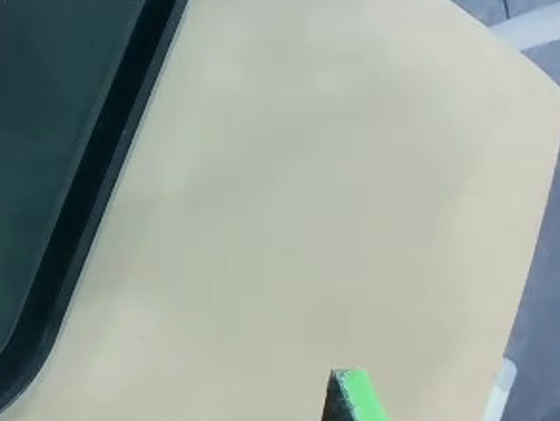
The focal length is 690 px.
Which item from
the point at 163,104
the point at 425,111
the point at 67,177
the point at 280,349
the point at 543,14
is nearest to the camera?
the point at 67,177

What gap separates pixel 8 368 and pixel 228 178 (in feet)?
0.385

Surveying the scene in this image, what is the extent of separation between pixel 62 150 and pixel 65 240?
3.5 centimetres

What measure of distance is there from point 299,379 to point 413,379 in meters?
0.063

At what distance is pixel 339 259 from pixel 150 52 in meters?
0.123

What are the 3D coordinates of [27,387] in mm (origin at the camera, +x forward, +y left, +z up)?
(249, 96, -70)

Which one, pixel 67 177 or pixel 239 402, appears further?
pixel 239 402

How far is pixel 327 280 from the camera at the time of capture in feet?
1.004

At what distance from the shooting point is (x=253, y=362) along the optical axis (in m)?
0.290

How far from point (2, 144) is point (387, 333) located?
0.627ft

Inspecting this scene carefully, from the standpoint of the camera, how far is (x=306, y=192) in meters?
0.302

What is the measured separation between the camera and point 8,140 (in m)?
0.244

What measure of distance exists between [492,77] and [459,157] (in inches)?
2.01

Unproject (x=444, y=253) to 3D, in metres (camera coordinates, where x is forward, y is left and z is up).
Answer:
(0.335, -0.082, -0.021)

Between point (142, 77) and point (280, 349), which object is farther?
point (280, 349)

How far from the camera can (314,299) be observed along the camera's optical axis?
0.994ft

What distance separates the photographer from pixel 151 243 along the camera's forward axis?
10.70 inches

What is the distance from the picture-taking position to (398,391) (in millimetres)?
322

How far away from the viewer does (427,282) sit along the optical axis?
33.0 centimetres

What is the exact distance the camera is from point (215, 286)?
0.929 feet

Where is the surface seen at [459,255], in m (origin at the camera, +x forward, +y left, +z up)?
(0.339, -0.091, -0.023)

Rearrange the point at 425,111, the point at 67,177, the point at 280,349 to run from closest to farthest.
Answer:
the point at 67,177 → the point at 280,349 → the point at 425,111
